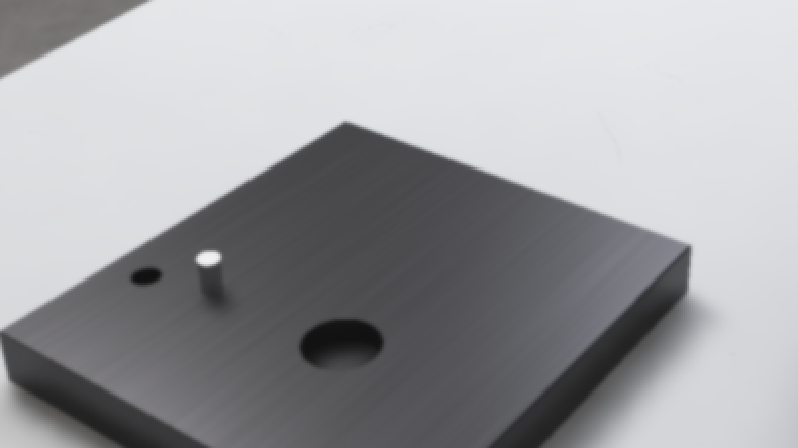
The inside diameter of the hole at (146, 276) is 0.9 cm.
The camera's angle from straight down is 57°.
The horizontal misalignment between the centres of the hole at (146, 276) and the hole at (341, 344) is 6.5 cm.
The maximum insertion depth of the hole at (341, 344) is 0.8 cm.
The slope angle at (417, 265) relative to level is 0°.
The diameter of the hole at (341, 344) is 2.2 cm.
